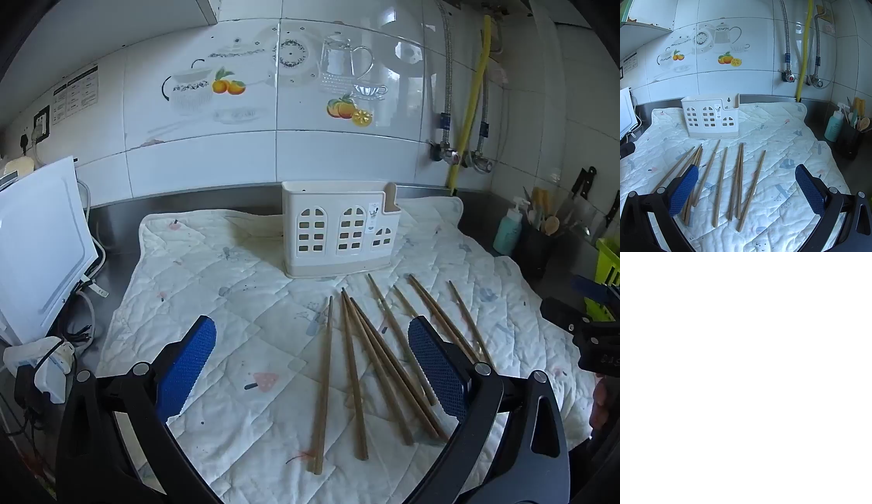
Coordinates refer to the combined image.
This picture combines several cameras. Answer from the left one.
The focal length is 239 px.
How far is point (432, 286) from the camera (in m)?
0.372
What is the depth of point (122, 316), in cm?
26.6
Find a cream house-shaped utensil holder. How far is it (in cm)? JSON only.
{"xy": [337, 229], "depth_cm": 35.4}
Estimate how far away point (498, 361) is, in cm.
22.2
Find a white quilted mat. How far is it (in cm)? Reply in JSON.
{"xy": [232, 310], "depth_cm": 31.0}
